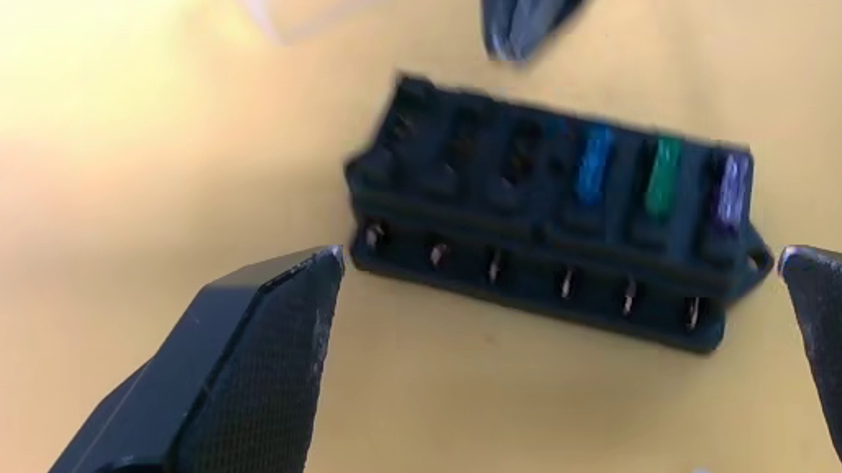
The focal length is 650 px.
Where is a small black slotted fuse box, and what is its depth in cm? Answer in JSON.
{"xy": [604, 225], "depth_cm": 14.4}
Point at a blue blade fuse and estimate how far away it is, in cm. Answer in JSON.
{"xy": [601, 137], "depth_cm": 15.2}
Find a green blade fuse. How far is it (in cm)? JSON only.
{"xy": [658, 201], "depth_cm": 14.2}
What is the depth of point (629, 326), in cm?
15.0
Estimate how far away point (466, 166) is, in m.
0.15
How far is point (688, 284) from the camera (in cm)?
14.3
